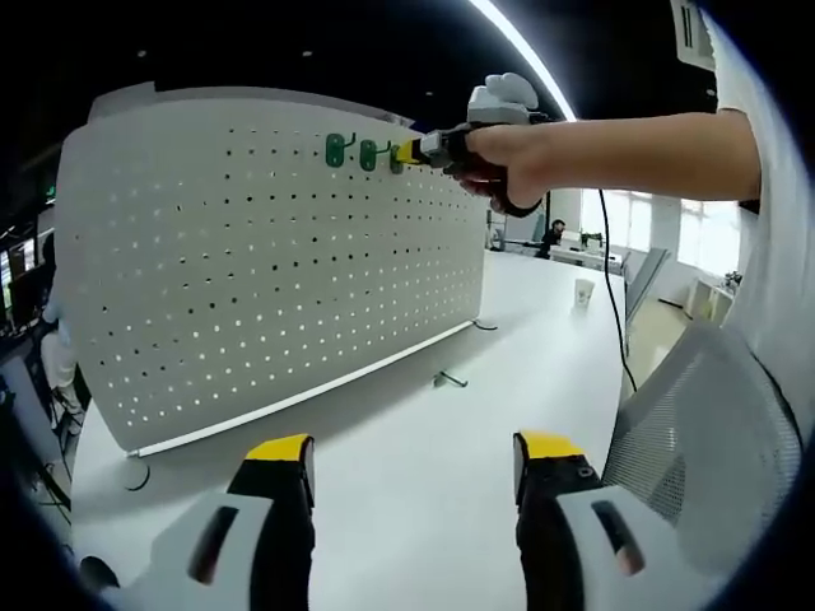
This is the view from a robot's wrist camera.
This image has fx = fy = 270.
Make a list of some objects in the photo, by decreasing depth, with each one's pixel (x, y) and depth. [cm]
white paper cup: [583, 287]; 75.2 cm
green hook: [396, 166]; 34.5 cm
green hook: [369, 152]; 30.7 cm
green hook: [335, 147]; 27.1 cm

